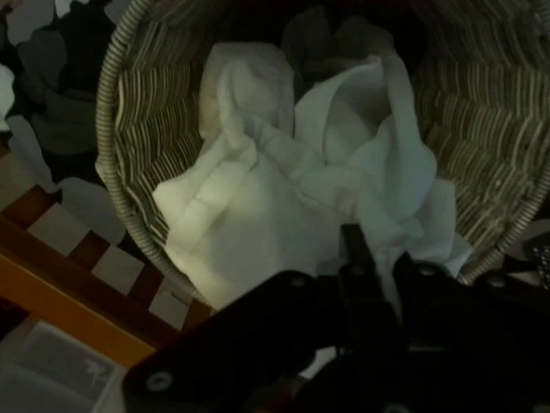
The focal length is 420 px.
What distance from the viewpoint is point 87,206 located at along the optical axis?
0.60 meters

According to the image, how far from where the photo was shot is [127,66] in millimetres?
249

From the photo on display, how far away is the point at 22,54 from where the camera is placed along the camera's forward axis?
619 mm

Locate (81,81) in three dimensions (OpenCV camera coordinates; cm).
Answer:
(-24.8, -16.1, 55.0)

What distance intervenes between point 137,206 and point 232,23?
0.593ft

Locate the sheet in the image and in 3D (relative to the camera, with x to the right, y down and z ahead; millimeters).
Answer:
(268,223), at (-2, 7, 174)

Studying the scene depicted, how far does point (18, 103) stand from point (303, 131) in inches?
22.00

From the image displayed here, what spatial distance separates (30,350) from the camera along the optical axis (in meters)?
1.47

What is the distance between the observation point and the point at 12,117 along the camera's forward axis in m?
0.60

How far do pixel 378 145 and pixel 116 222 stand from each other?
496 mm

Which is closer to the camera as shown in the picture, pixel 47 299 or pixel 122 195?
pixel 122 195

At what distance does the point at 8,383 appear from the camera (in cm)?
136.8

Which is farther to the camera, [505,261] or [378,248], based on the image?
[505,261]

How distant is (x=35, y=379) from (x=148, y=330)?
43.04 inches

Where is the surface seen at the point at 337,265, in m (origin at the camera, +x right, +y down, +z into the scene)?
(0.024, 0.023, 0.162)

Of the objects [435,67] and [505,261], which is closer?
[435,67]

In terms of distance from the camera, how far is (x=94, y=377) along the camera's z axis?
4.892 feet

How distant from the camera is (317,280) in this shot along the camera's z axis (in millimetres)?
130
